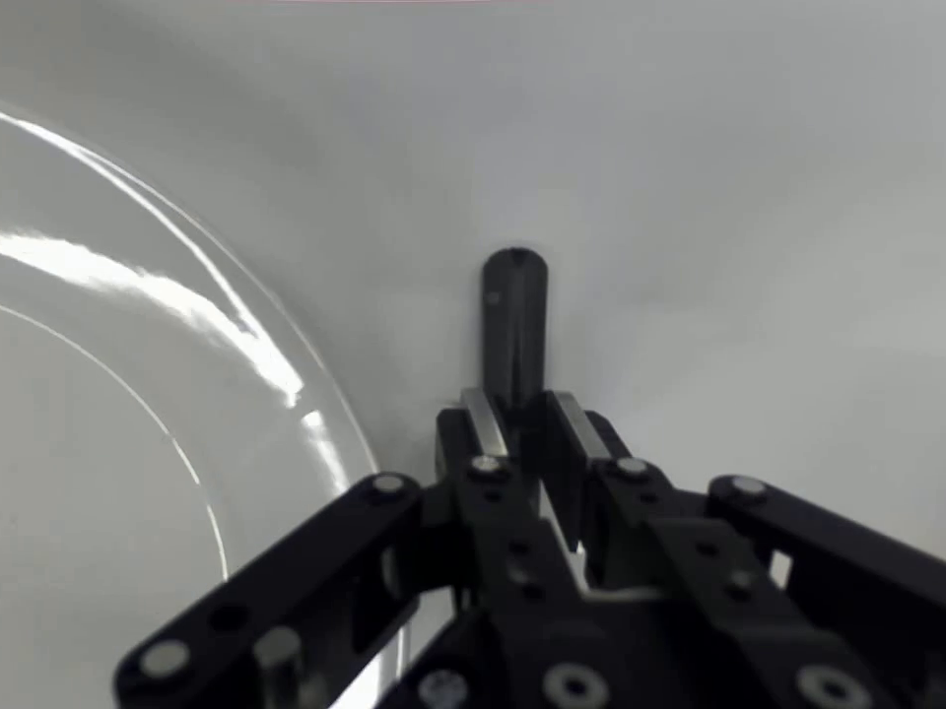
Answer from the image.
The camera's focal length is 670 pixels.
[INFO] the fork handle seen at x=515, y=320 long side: 4.0 cm
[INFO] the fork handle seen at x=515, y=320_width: 1.6 cm
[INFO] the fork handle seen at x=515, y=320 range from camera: 16.1 cm
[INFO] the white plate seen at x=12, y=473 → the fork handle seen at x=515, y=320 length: 13.8 cm
